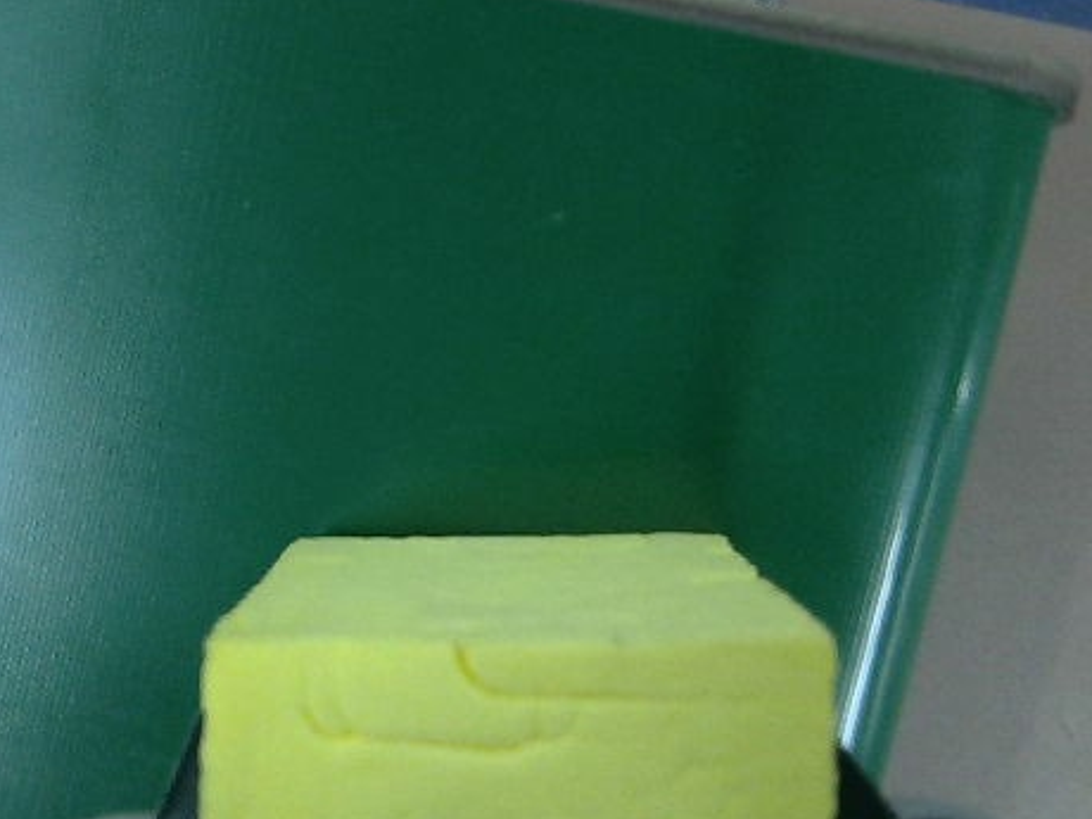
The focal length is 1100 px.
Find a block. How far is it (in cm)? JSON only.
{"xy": [525, 744], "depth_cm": 11.3}
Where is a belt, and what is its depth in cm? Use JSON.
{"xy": [245, 338], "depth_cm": 16.7}
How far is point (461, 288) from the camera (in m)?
0.163
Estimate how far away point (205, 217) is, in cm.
16.7
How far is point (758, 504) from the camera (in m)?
0.162
